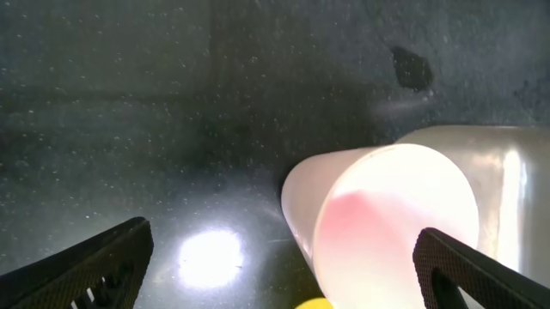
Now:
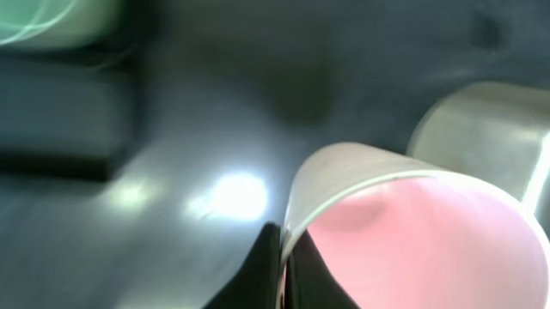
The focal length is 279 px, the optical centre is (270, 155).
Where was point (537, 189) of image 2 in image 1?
[512, 234]
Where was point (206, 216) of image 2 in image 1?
out of view
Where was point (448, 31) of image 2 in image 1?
[350, 74]
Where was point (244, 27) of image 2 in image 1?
[48, 125]
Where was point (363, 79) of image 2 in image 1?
[253, 156]
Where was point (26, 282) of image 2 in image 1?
out of view
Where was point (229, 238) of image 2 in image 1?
out of view
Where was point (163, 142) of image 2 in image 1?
out of view
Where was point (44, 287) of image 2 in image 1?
out of view
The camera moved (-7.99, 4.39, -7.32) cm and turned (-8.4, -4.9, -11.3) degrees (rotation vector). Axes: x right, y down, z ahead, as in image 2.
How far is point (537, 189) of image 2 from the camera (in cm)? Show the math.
Match in image 1: (512, 234)
Lens distortion: small
Without the rotation = (512, 234) rotated by (8.4, 4.9, 11.3) degrees = (527, 245)
Shift in y = 245 - 189 = 56 px
Pixels from centre = 245 - 155 = 90 px
Depth = (focal length * move down - pixels from centre * move ahead) / shift = (279 * 4.39 - 90 * (-7.32)) / 56 = (1224.81 - (-658.8)) / 56 = 1883.61 / 56 = 33.6 cm
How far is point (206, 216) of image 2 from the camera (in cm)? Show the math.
Match in image 1: out of view, so can't triangulate
Estimated depth: about 26.3 cm
